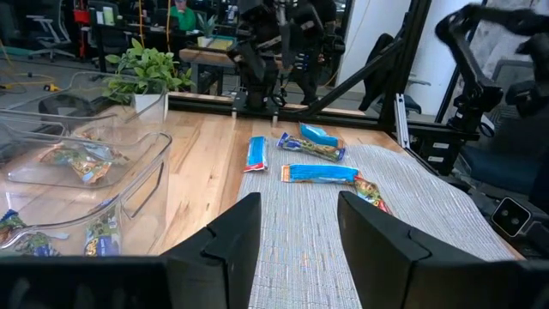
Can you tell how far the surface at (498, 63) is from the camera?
Approx. 185.5 centimetres
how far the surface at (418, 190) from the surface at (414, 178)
Approx. 4.4 centimetres
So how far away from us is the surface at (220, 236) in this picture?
Approx. 6.9 centimetres
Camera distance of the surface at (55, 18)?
Approx. 456.2 centimetres
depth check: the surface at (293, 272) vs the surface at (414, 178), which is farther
The surface at (414, 178)
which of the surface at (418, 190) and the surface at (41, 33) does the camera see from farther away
The surface at (41, 33)
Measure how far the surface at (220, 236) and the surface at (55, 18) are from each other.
Approx. 624.0 centimetres
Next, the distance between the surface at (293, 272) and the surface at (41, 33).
Approx. 631.0 centimetres
